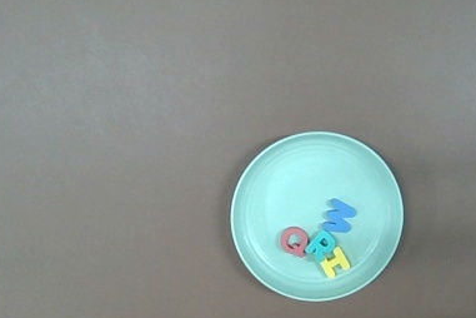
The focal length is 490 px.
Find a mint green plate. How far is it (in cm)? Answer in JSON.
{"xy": [305, 170], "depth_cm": 57.1}
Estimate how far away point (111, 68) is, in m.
0.547
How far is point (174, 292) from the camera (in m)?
0.602
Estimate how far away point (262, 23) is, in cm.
54.1
